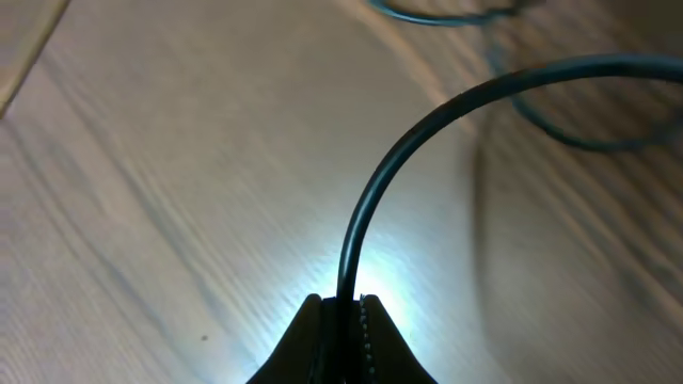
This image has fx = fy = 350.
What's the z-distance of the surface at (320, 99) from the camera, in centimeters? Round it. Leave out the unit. 20
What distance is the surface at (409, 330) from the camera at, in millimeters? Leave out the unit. 189
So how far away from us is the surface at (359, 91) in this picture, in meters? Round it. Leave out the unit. 0.19
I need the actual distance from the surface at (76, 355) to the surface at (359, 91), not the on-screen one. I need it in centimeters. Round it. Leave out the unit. 31
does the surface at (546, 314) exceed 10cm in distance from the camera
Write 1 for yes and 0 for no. 1
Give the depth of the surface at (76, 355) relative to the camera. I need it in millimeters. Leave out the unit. 277
